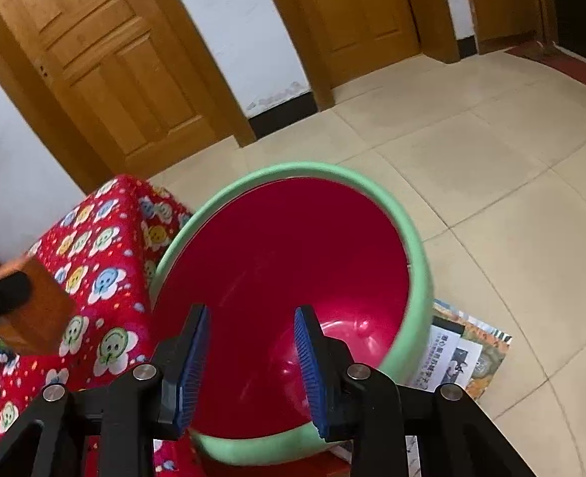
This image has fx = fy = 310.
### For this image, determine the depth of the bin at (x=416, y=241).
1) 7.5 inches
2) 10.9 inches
1

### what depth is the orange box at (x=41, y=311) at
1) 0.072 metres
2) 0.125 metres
2

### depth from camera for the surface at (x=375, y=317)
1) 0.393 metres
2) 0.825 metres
1

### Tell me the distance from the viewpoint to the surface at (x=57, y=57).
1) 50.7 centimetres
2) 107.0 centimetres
2

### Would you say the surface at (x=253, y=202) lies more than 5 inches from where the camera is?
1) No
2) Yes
2

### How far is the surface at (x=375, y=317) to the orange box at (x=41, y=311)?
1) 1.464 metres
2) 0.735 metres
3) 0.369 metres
3

